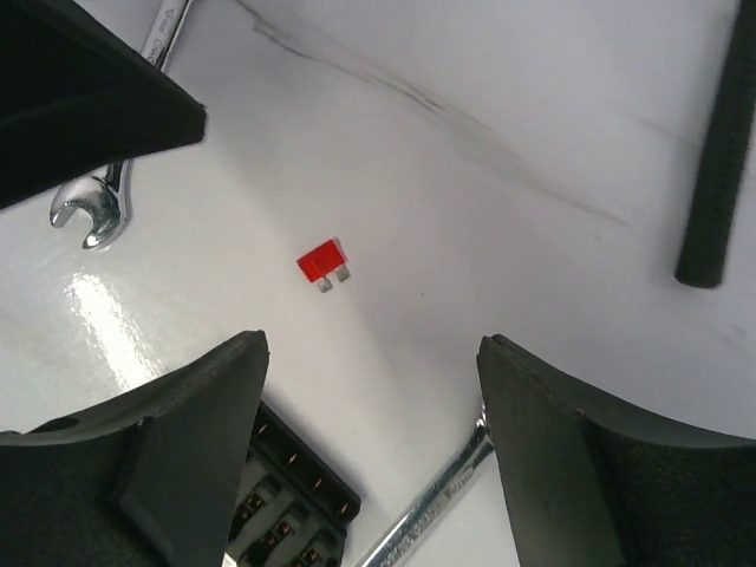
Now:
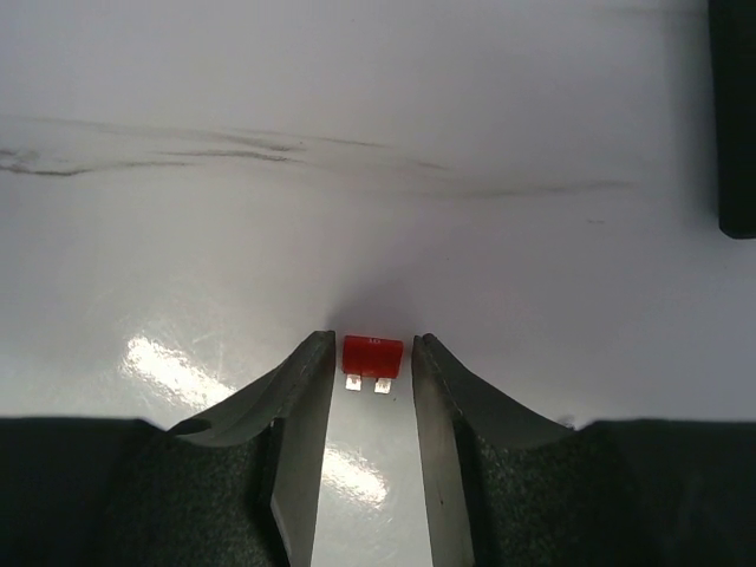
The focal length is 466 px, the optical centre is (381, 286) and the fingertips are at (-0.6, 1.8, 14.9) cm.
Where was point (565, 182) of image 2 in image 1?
[590, 205]
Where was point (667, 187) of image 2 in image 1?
[651, 239]
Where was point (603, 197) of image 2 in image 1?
[609, 226]
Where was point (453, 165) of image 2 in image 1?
[526, 161]
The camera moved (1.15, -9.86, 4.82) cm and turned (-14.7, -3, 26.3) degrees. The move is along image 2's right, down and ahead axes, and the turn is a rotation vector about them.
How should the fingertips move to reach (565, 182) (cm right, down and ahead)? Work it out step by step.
In image 1: (590, 205)
Lens distortion: small
With the camera's turn undone = (590, 205) rotated by (14.7, 3, -26.3) degrees = (549, -33)
Parallax in y = -33 - 182 = -215 px
Pixels from centre = -33 - 286 = -319 px
Depth = (focal length × move down - pixels from centre × move ahead) / parallax = (466 × (-9.86) - (-319) × 4.82) / (-215) = (-4594.76 - (-1537.58)) / (-215) = -3057.18 / (-215) = 14.2 cm
Right of the camera = (x - centre x) × depth / focal length = (565 - 381) × 14.2 / 466 = 5.6 cm
Down from the camera = (y - centre y) × depth / focal length = (182 - 286) × 14.2 / 466 = -3.2 cm
Offset = (right, down, depth) - fingertips = (5.6, -3.2, 14.2) - (-0.6, 1.8, 14.9) = (6.2, -5.0, -0.7) cm
Would the fingertips close on that exact spot? no
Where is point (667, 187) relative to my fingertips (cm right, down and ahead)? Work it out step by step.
In image 1: (651, 239)
Lens distortion: small
With the camera's turn undone = (651, 239) rotated by (14.7, 3, -26.3) degrees = (628, -28)
Parallax in y = -28 - 187 = -215 px
Pixels from centre = -28 - 286 = -314 px
Depth = (focal length × move down - pixels from centre × move ahead) / parallax = (466 × (-9.86) - (-314) × 4.82) / (-215) = (-4594.76 - (-1513.48)) / (-215) = -3081.28 / (-215) = 14.3 cm
Right of the camera = (x - centre x) × depth / focal length = (667 - 381) × 14.3 / 466 = 8.8 cm
Down from the camera = (y - centre y) × depth / focal length = (187 - 286) × 14.3 / 466 = -3.0 cm
Offset = (right, down, depth) - fingertips = (8.8, -3.0, 14.3) - (-0.6, 1.8, 14.9) = (9.4, -4.8, -0.6) cm
Would the fingertips close on that exact spot? no
